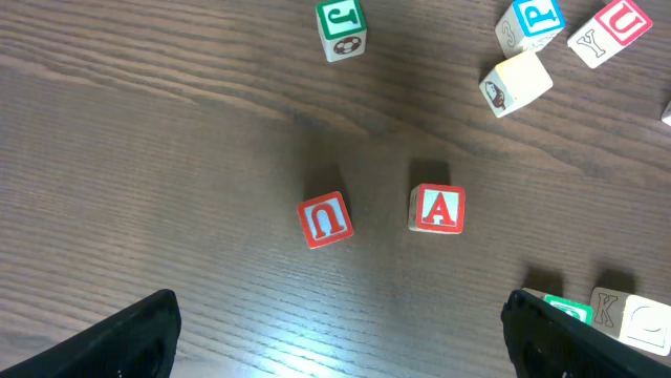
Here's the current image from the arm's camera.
Q: To open up the sideways distance to the cube at x=518, y=80, should the arm shift right or left as seen by the wrist camera?
A: left
Q: A tray lid slides in from the camera's right side. Which is hidden first: the cube at x=518, y=80 or the block at x=341, y=21?
A: the cube
